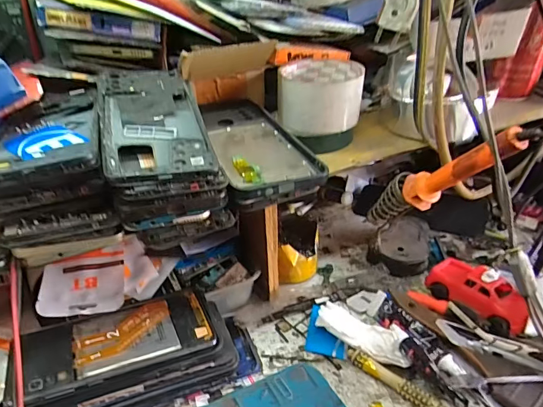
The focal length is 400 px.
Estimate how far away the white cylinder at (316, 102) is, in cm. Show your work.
Edge pixels: (277, 96), (362, 96)
True size across the line of sight ≈ 8.5 cm
Size in pixels = 362 - 277 = 85 px
Distance = focal length × true size / size in pixels = 400 × 8.5 / 85 = 40.0 cm
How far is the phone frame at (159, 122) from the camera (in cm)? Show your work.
Edge pixels: (101, 156), (216, 156)
True size across the line of sight ≈ 8.6 cm
Size in pixels = 216 - 101 = 115 px
Distance = focal length × true size / size in pixels = 400 × 8.6 / 115 = 29.9 cm
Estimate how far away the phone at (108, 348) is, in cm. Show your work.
Edge pixels: (24, 373), (212, 316)
True size across the line of sight ≈ 16.0 cm
Size in pixels = √((212 - 24)² + (373 - 316)²) = 196 px
Distance = focal length × true size / size in pixels = 400 × 16.0 / 196 = 32.7 cm
